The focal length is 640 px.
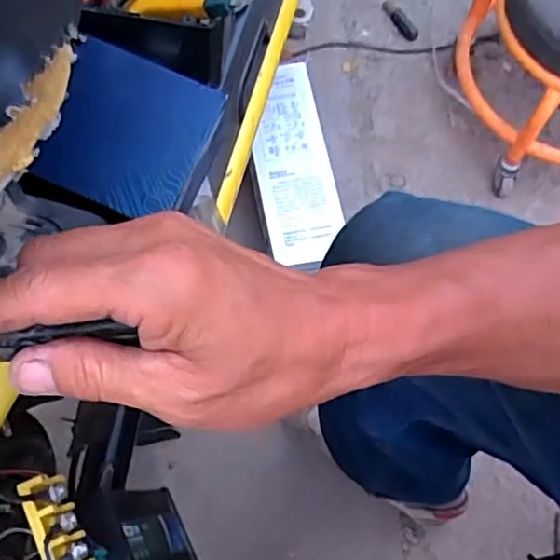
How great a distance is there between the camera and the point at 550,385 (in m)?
0.331

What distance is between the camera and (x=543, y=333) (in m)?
0.302

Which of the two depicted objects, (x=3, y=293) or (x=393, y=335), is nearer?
(x=3, y=293)

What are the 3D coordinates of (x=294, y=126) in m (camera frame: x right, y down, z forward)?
(0.019, -0.214, 0.915)

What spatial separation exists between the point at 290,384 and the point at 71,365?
0.272ft

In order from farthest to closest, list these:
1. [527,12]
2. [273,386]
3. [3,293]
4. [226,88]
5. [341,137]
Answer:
[341,137] > [527,12] > [226,88] > [273,386] > [3,293]

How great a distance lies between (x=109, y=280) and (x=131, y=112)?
24.4 centimetres

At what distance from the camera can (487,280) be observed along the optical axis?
0.966 ft

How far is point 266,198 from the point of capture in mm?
881

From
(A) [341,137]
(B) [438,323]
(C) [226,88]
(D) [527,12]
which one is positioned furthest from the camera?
(A) [341,137]

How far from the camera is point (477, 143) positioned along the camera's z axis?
3.199ft

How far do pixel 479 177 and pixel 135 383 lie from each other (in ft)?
2.739

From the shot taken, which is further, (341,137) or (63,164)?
(341,137)

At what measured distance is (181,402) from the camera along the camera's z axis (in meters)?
0.230

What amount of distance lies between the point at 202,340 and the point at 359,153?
0.779m

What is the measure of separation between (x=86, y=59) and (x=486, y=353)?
31.4cm

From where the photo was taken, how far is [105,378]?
0.758ft

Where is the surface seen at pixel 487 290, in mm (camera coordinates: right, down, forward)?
(92, 5, 290)

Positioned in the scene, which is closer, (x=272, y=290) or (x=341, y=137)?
(x=272, y=290)

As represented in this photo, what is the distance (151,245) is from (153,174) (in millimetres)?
204

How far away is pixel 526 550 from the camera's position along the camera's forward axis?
2.488ft

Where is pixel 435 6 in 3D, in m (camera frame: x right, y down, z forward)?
(0.248, -0.437, 1.069)

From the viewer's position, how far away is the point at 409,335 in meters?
0.266
